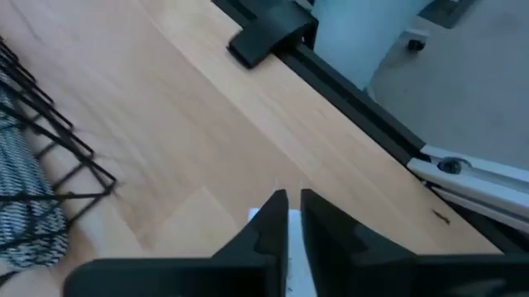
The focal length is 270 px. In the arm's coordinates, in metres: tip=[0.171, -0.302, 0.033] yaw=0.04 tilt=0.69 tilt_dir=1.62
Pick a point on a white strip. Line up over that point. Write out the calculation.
White strip: pixel (295, 242)
Spot straight below the gripper: (285, 209)
Error right in the picture ≈ 0.003 m
Error up in the picture ≈ -0.017 m
Picture right, in the arm's axes = (cos(yaw), sin(yaw)) = (cos(0.04), sin(0.04)) = (0.999, 0.040)
Picture up, in the arm's axes = (-sin(yaw), cos(yaw)) = (-0.040, 0.999)
Move = error right * picture right + error up * picture up = 0.003 * (0.999, 0.040) + (-0.017) * (-0.040, 0.999) = (0.004, -0.017) m
Target = tip + move = (0.171, -0.302) + (0.004, -0.017) = (0.175, -0.319) m
Length of the move = sqrt(0.004^2 + (-0.017)^2) = 0.017 m
Lined up to begin with (within 0.02 m)? 0.017 < 0.02, so yes
